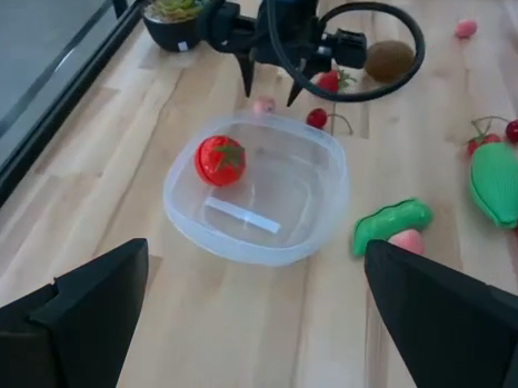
> If we keep only the pixel columns to the left of the tupperware located at 312,210's center, is the red tomato located at 221,161's center kept?
yes
> To crop the tupperware located at 312,210 out of this picture while leaving the red tomato located at 221,161 in, which edge, right or left, should the crop come from?
right
